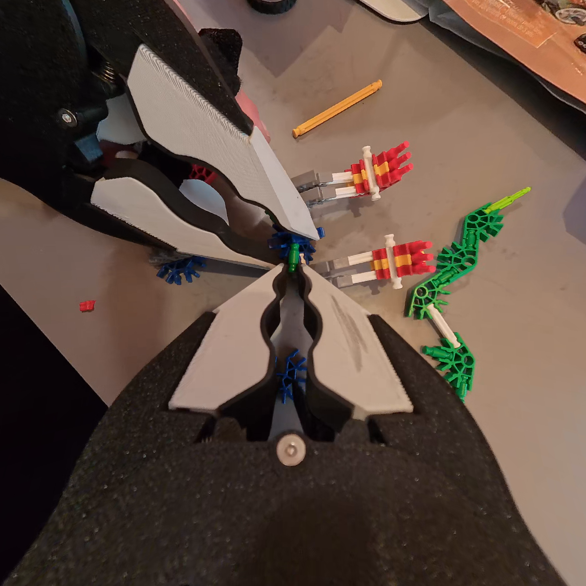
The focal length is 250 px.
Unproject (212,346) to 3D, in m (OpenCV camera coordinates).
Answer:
(-0.026, 0.018, 0.081)

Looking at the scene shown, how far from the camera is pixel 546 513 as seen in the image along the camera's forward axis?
0.154 m

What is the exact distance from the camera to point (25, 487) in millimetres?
146

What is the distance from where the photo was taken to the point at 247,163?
10.4cm

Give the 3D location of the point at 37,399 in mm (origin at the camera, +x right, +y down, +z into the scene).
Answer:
(-166, 69, 160)

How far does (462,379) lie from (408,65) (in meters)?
0.258

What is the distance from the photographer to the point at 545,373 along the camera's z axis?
16.9 cm

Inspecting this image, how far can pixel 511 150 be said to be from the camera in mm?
199

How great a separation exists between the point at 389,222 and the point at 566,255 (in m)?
0.133

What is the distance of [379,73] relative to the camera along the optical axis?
0.210 metres

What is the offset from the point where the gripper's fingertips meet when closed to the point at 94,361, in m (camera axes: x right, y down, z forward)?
(-0.134, 0.061, 0.013)

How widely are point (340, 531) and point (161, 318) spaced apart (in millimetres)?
166

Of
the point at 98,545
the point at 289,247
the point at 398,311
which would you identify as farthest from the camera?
the point at 398,311

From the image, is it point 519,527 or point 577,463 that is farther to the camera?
point 577,463

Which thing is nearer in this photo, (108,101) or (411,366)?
(411,366)

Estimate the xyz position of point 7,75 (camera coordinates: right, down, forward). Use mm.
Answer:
(-91, -70, 79)

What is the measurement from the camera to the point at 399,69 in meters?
0.211

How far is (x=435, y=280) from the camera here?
169 millimetres

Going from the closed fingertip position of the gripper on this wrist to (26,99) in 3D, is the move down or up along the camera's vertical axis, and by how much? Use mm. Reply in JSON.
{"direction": "up", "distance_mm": 50}

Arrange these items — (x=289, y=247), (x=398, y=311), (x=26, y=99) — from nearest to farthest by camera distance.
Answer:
(x=26, y=99)
(x=289, y=247)
(x=398, y=311)

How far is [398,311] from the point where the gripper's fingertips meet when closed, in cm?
8.3

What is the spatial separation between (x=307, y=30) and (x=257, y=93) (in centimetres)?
7.9

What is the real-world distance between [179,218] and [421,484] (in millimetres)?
132

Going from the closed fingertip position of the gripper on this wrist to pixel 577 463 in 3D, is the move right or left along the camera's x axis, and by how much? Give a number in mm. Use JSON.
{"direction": "right", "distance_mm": 183}

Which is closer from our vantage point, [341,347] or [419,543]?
[419,543]

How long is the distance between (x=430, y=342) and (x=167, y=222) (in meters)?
0.180

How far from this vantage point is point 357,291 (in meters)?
0.177
